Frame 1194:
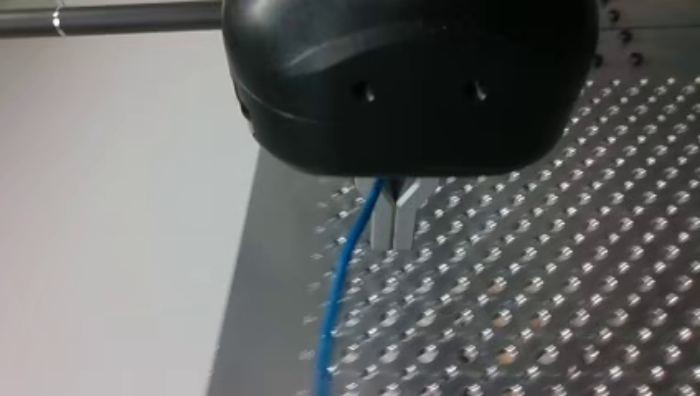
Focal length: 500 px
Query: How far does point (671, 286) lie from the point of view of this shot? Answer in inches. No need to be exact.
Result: 11
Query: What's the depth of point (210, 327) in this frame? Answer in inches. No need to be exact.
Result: 12
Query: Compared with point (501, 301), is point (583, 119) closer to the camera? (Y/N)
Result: N
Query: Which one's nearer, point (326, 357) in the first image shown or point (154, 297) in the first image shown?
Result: point (326, 357) in the first image shown
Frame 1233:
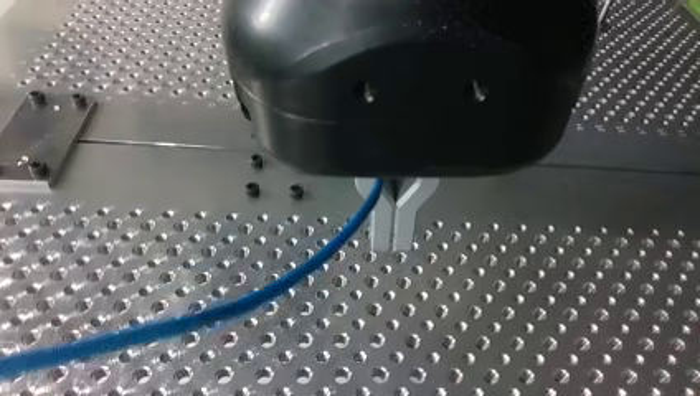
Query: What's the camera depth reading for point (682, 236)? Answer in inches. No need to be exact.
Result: 14
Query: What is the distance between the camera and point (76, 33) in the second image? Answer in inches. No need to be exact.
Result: 18
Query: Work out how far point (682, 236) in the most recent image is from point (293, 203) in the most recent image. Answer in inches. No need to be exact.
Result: 11
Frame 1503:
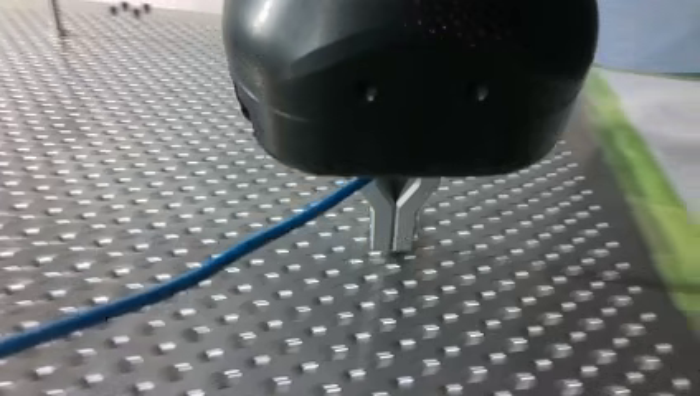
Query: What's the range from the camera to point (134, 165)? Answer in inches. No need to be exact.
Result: 13
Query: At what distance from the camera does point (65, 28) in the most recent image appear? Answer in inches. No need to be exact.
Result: 22
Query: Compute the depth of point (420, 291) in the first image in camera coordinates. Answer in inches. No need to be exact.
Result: 11
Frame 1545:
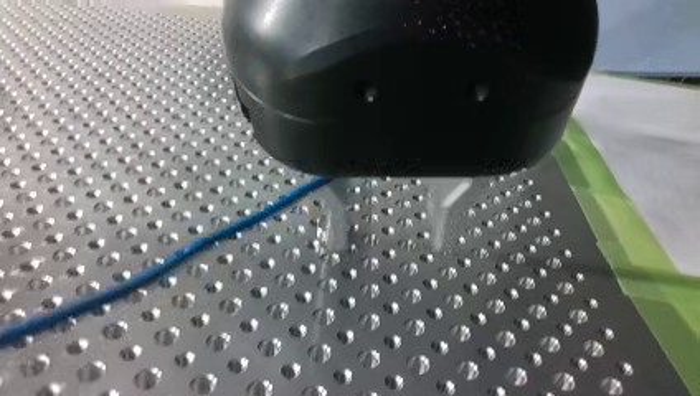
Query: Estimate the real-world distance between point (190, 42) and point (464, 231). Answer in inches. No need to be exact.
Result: 15
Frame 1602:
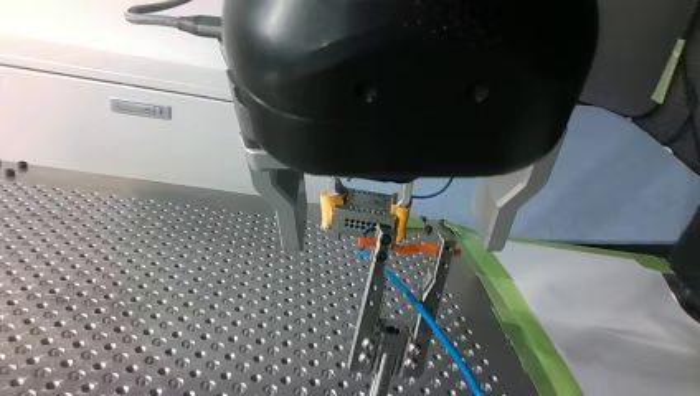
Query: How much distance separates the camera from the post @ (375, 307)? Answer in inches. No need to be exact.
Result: 8
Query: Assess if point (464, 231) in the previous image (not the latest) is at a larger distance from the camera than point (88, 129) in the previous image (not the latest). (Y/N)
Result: N
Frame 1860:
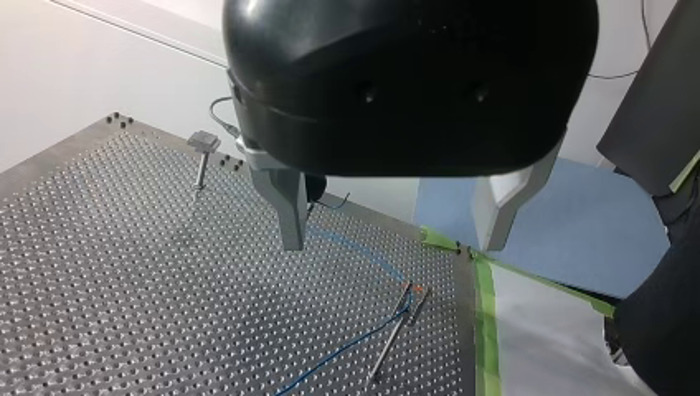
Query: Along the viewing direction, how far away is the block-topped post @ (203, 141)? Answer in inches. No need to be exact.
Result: 33
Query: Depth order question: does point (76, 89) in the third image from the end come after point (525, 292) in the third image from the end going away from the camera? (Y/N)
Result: Y
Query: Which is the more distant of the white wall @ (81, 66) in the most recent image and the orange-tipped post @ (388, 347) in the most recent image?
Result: white wall
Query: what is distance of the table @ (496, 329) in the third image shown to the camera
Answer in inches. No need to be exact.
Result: 9
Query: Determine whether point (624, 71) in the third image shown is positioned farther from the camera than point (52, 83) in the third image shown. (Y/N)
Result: Y
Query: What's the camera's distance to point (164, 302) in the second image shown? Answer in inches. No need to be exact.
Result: 11
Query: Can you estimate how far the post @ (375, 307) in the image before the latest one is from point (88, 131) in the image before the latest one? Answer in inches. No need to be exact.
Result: 40
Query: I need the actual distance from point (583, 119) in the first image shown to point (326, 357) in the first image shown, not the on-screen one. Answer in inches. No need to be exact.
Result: 10
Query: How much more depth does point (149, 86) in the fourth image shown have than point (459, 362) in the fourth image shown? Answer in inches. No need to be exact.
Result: 8
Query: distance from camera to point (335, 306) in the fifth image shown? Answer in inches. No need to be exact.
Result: 18
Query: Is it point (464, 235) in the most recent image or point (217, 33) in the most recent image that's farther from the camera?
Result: point (217, 33) in the most recent image
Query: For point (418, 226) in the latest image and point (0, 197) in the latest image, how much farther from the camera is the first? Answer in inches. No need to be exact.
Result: 14
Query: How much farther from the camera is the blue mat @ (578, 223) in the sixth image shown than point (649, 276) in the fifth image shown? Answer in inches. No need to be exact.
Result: 23
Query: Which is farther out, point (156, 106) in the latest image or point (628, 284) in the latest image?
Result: point (156, 106) in the latest image
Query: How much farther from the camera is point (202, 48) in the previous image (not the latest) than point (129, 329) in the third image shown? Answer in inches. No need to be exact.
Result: 30
